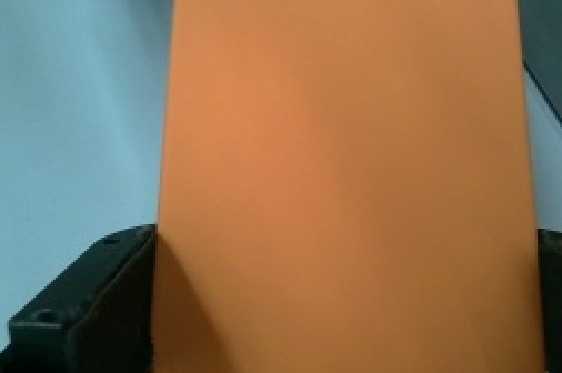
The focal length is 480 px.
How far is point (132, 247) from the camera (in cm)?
7.8
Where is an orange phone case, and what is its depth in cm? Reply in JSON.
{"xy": [349, 371], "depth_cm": 7.7}
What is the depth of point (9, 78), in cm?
18.0
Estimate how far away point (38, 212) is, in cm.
16.5
